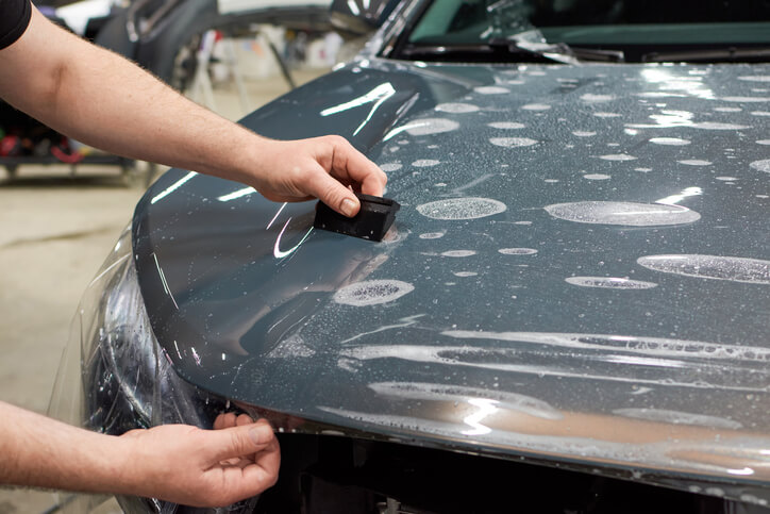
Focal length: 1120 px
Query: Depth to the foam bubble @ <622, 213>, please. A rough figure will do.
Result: Roughly 1141 mm from the viewpoint.
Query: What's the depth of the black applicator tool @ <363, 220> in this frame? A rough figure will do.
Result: About 1174 mm from the camera.
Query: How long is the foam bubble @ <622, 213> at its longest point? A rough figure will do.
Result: My estimate is 157 mm.
